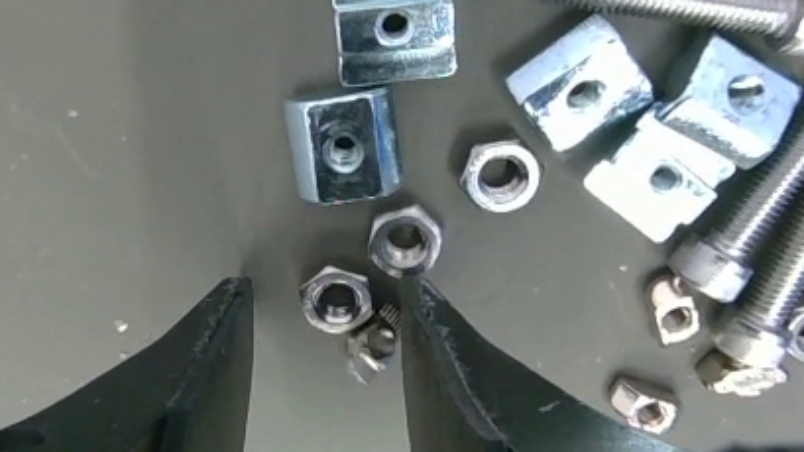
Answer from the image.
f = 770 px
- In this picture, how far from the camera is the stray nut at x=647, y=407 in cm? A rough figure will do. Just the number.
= 16
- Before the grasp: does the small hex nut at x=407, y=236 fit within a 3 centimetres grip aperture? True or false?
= True
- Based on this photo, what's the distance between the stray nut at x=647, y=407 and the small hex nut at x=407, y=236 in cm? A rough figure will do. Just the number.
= 6
